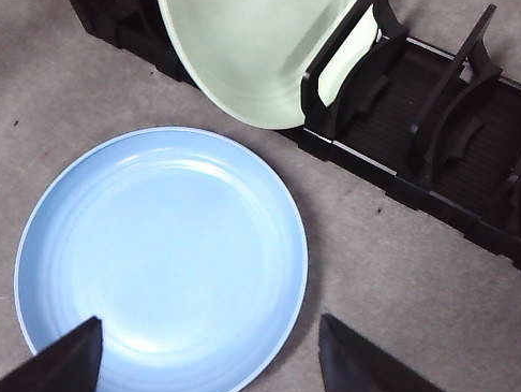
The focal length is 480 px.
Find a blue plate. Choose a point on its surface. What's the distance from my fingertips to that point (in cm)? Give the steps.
Where the fingertips would meet: at (211, 331), depth ≈ 12.3 cm
Blue plate: at (162, 264), depth ≈ 34.2 cm
Forward = object depth - fingertip depth = 34.2 - 12.3 = 21.9 cm
Right of the fingertips ≈ -3.3 cm
Down from the fingertips ≈ 0.5 cm
Distance = √(forward² + right² + down²) = √(21.9² + (-3.3)² + 0.5²) = 22.2 cm
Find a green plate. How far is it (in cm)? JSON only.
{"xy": [255, 34], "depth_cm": 33.4}
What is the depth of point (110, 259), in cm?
34.9
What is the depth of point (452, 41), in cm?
37.7
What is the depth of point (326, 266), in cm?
33.0
